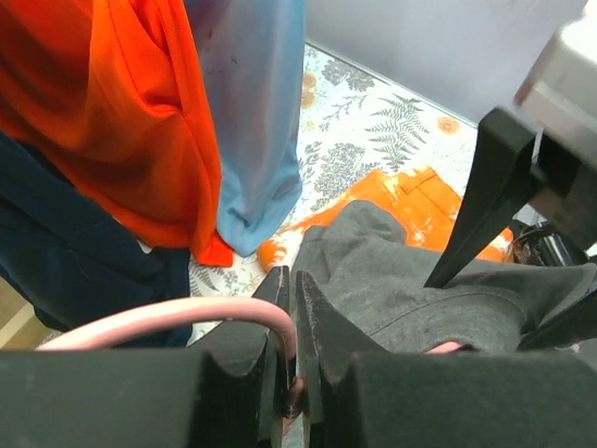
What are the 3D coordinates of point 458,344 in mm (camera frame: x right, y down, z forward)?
(70, 52, 185)

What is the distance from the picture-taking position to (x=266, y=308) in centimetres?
8.9

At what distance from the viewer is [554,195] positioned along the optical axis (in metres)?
0.193

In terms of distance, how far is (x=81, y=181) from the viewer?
49.8cm

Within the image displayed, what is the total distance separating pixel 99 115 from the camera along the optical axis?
12.59 inches

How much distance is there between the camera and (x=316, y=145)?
643 mm

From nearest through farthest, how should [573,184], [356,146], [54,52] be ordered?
[573,184]
[54,52]
[356,146]

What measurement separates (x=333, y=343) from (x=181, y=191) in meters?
0.360

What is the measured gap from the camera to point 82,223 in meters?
0.266

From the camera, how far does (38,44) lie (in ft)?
1.025

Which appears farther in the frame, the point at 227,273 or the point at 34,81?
the point at 227,273

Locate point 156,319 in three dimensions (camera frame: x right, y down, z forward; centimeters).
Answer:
(-2.4, 1.6, 7.1)

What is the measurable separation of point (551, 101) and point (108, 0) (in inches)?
9.12

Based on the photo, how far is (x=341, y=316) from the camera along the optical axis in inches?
3.90

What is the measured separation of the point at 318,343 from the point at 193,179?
336 mm

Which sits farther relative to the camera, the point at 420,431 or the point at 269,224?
the point at 269,224

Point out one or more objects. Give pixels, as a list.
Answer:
- shorts (392, 277)

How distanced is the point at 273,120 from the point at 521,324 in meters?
0.298
